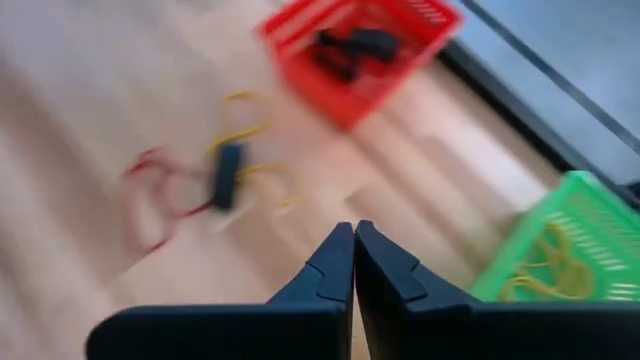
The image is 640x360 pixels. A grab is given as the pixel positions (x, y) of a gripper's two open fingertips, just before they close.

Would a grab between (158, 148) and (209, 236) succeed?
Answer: No

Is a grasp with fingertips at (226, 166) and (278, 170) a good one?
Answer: No

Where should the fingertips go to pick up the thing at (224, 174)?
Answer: [[202, 174], [254, 182]]

